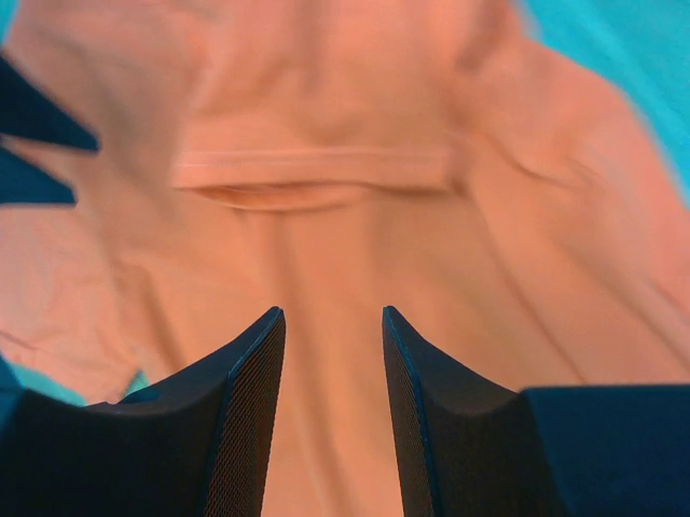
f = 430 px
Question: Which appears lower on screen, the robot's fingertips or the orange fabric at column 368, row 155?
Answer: The robot's fingertips are lower in the picture.

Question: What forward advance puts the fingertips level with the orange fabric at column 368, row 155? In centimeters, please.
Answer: Looks like 10.6 centimeters.

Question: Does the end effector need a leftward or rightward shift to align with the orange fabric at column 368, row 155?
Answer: Looks like right.

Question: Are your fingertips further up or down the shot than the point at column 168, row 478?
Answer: The fingertips are further up in the shot.

